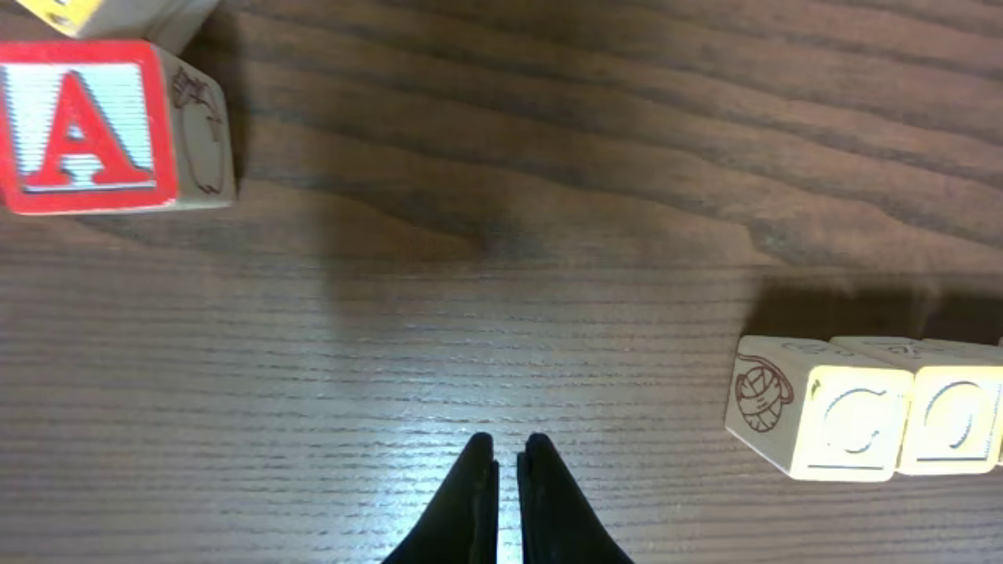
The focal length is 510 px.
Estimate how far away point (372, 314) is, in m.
0.135
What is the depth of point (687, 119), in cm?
14.0
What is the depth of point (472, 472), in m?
0.076
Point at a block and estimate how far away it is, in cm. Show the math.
Position in the image: (113, 115)
Edge pixels: (117, 41), (117, 212)
Size in the image = 212 - 41 = 171 px
Physical size ≈ 3.1 cm
Depth = focal length * physical size / size in the image = 510 * 3.1 / 171 = 9.2 cm
